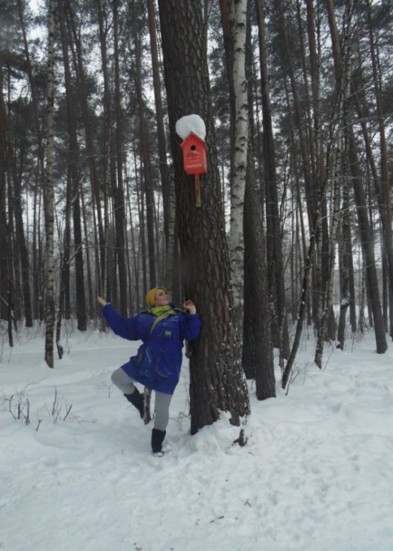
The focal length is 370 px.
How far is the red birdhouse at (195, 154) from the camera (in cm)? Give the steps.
Endpoints: (192, 133), (192, 175)
Real span ≈ 35.2 cm
Span in pixels = 175 - 133 = 42 px
Depth = focal length * real span / span in pixels = 370 * 35.2 / 42 = 310.1 cm
